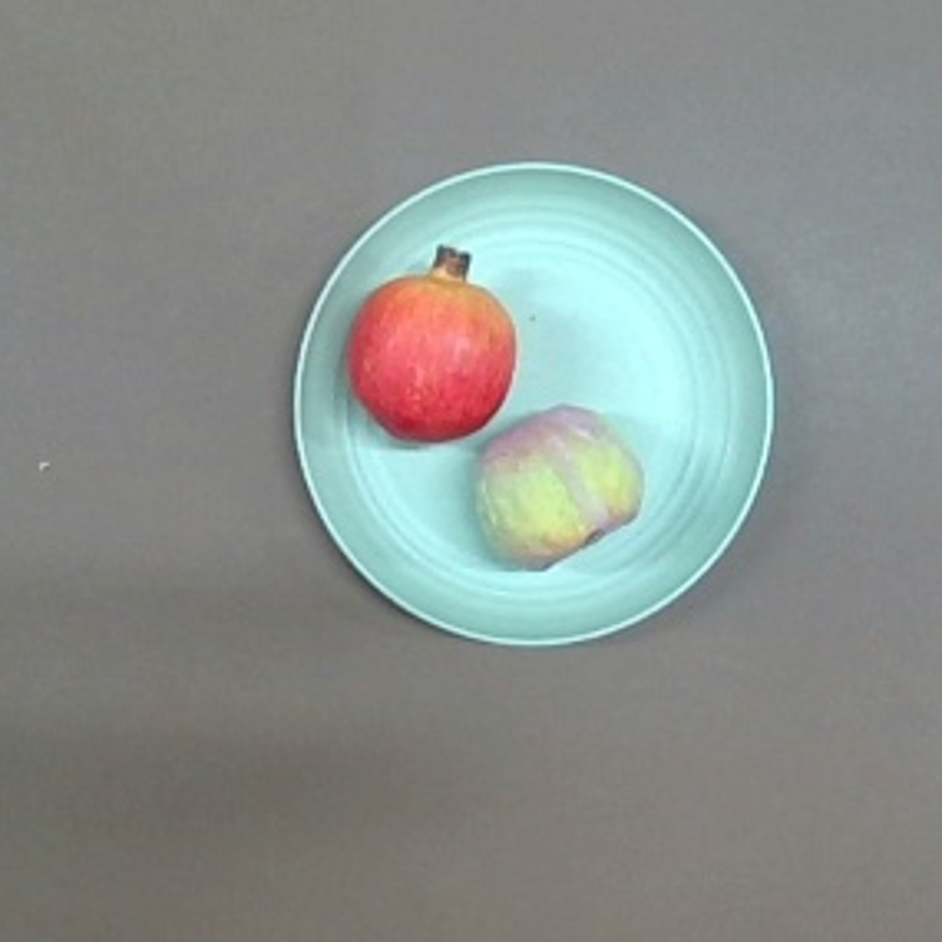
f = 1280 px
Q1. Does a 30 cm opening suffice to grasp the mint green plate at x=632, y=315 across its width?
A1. yep

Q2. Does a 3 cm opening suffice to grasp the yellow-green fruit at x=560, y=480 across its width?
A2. nope

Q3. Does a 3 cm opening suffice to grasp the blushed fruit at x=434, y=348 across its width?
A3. nope

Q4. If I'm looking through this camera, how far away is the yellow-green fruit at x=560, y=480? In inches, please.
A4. approx. 22.0 in

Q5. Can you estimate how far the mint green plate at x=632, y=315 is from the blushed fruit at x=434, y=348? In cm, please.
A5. approx. 11.6 cm

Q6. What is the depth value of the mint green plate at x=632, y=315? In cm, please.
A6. approx. 61.8 cm

